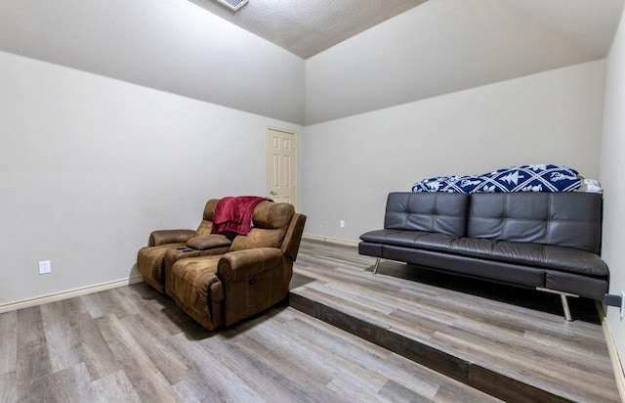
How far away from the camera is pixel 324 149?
4.87 metres

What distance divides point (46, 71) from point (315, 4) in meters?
2.65

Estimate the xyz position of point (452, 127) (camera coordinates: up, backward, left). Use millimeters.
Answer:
(972, -3385, -1847)

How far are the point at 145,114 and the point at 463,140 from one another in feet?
12.9

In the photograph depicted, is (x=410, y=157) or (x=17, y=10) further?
(x=410, y=157)

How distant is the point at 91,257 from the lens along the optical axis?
2.70 m

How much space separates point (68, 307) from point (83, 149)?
1.54m

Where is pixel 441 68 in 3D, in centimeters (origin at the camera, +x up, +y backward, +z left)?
(160, -310, -156)

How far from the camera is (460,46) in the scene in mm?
2801

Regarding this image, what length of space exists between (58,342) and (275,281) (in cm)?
157

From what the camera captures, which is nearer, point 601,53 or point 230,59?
point 601,53

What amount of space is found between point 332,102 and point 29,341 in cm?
433

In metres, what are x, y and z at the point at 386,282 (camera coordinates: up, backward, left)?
(-0.84, -2.68, -0.77)

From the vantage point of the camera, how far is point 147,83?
9.84 feet

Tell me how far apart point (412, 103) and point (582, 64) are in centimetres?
170

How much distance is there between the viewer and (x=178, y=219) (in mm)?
3387

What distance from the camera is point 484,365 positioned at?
54.1 inches

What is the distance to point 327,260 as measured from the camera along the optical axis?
3.51m

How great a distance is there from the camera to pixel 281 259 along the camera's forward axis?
229cm

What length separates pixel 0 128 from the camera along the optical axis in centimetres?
222

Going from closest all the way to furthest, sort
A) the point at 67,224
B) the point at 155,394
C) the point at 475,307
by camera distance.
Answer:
the point at 155,394 → the point at 475,307 → the point at 67,224

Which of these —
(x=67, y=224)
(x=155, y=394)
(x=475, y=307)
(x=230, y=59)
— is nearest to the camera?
(x=155, y=394)

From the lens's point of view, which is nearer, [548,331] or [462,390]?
[462,390]
